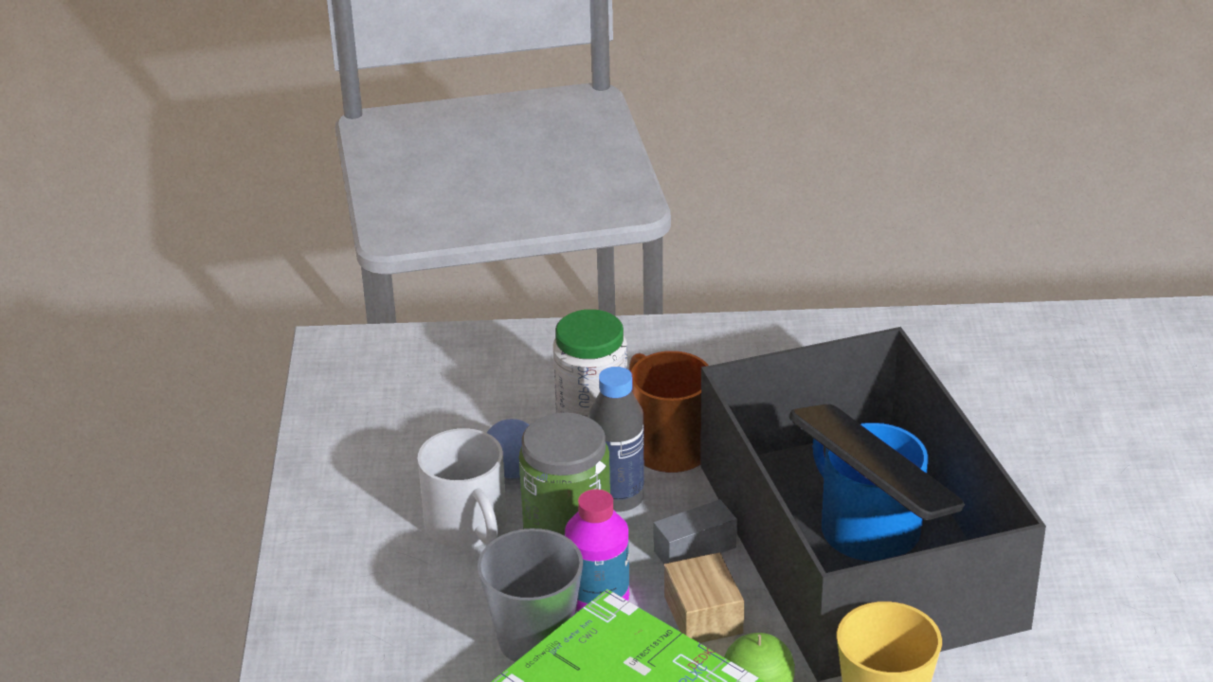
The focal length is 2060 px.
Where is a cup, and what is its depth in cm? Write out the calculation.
Position in the image: (529, 576)
Endpoints: (520, 530), (550, 634)
Span in pixels = √((550 - 520)² + (634 - 530)²) = 108 px
True span ≈ 9.7 cm
Distance = focal length × true span / span in pixels = 2060 × 9.7 / 108 = 185.0 cm
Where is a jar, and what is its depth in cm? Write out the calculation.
Position in the image: (560, 468)
Endpoints: (562, 413), (566, 523)
Span in pixels = √((566 - 562)² + (523 - 413)²) = 110 px
True span ≈ 9.9 cm
Distance = focal length × true span / span in pixels = 2060 × 9.9 / 110 = 185.4 cm
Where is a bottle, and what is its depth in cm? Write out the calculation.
Position in the image: (600, 547)
Endpoints: (590, 489), (604, 589)
Span in pixels = √((604 - 590)² + (589 - 489)²) = 101 px
True span ≈ 9.0 cm
Distance = focal length × true span / span in pixels = 2060 × 9.0 / 101 = 183.6 cm
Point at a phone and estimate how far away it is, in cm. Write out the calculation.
Position in the image: (877, 460)
Endpoints: (804, 407), (948, 514)
Span in pixels = √((948 - 804)² + (514 - 407)²) = 179 px
True span ≈ 16.1 cm
Distance = focal length × true span / span in pixels = 2060 × 16.1 / 179 = 185.3 cm
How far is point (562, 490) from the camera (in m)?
1.824
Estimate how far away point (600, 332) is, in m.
1.946
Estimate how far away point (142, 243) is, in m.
3.671
